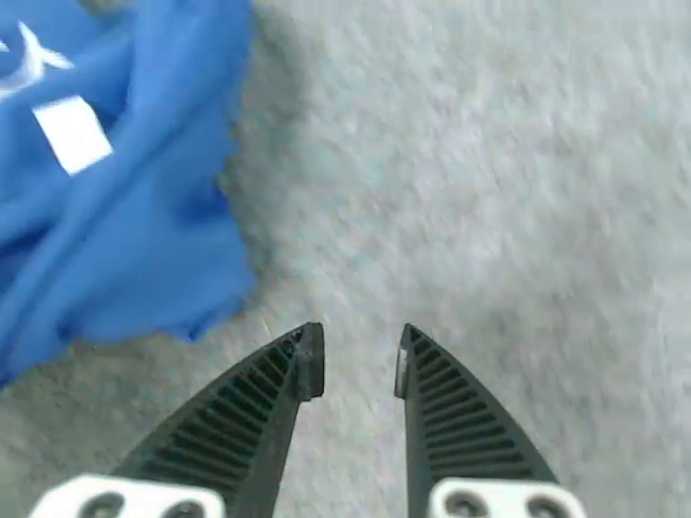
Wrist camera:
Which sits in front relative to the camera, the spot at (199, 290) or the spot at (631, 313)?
The spot at (199, 290)

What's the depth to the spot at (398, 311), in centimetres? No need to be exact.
21cm

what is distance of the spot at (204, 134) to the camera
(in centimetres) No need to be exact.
16cm

